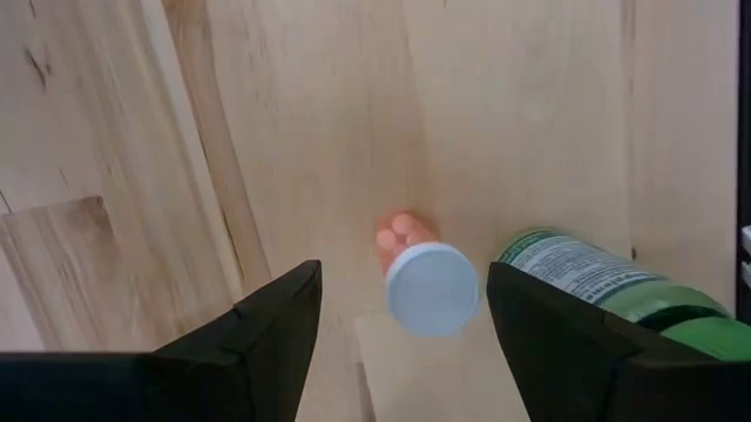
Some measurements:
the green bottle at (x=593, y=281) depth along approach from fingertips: 1.6 cm
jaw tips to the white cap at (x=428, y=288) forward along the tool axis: 0.8 cm
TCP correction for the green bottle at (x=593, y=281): right: 6.3 cm; down: 1.0 cm
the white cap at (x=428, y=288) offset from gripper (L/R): right: 0.6 cm
